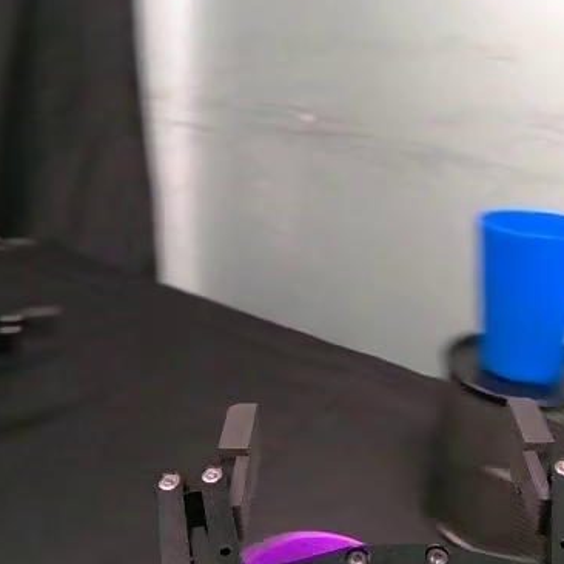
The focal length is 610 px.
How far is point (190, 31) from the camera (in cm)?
101.0
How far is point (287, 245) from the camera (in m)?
0.977
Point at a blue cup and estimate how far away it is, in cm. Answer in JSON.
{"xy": [533, 251], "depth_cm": 29.3}
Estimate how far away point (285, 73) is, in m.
0.918
